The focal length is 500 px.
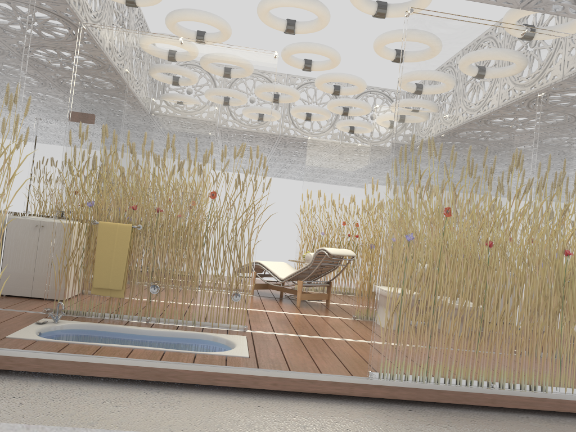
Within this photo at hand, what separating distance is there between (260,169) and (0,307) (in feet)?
8.61

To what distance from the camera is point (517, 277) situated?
3542 mm

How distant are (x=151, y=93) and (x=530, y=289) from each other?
3513mm

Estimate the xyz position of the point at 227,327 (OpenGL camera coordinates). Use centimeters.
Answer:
(-55, -101, -454)

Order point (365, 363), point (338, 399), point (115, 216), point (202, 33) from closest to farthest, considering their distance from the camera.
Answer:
point (338, 399), point (365, 363), point (115, 216), point (202, 33)

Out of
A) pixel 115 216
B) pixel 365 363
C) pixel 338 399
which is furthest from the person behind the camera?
pixel 115 216

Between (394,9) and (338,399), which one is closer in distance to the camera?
(338,399)

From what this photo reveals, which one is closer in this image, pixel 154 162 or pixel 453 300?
pixel 453 300

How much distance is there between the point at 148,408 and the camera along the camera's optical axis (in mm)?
2901

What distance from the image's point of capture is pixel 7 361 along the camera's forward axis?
10.4 ft

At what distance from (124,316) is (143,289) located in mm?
284

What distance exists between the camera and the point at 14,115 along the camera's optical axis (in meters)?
3.18

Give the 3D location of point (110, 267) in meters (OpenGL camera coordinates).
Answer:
(-1.55, -0.45, -4.36)

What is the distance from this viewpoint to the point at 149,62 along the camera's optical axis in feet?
14.8

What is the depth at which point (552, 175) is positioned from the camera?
3591 millimetres

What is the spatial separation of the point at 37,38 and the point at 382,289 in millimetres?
4760

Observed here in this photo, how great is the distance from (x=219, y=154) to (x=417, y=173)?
1901mm

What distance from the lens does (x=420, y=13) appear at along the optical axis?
11.5ft

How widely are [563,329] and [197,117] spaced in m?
3.42

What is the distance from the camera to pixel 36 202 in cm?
555

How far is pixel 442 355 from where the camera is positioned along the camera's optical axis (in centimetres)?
347

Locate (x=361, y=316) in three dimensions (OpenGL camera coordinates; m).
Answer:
(0.88, -1.20, -5.96)
